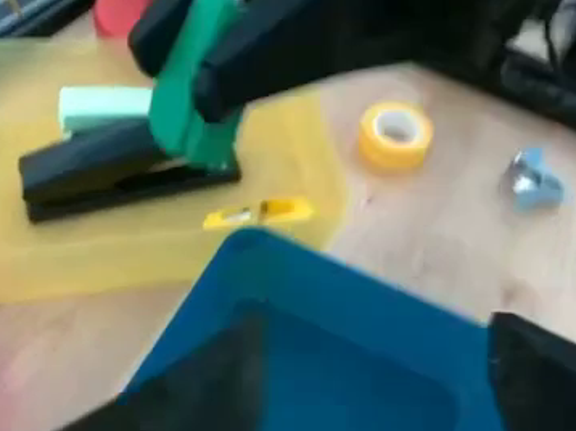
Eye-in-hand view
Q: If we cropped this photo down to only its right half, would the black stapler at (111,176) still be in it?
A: no
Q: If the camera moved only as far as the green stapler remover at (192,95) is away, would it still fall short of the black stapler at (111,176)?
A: yes
